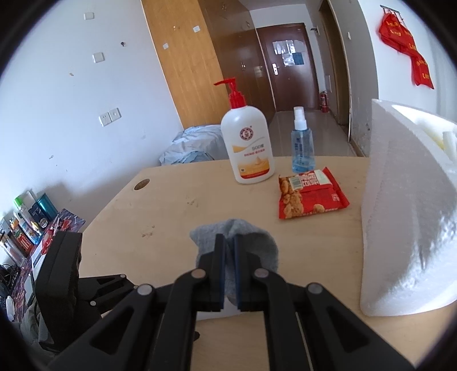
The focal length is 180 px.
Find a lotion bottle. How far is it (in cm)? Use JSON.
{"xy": [243, 125], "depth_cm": 26.7}
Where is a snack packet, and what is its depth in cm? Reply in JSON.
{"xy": [311, 192], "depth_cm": 24.3}
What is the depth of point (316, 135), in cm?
214.9
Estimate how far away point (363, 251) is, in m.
0.16
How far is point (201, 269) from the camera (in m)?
0.08
